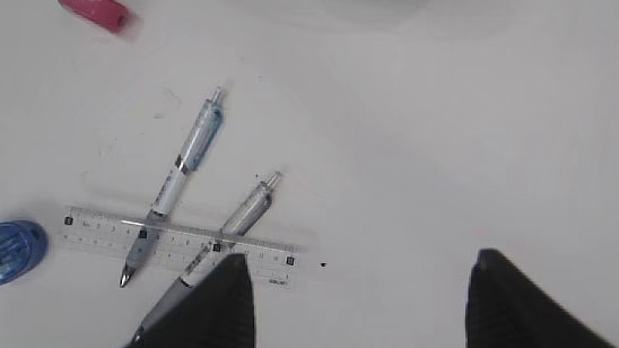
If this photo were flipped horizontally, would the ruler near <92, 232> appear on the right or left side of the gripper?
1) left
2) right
2)
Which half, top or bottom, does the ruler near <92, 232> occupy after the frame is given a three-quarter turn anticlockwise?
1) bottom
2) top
2)
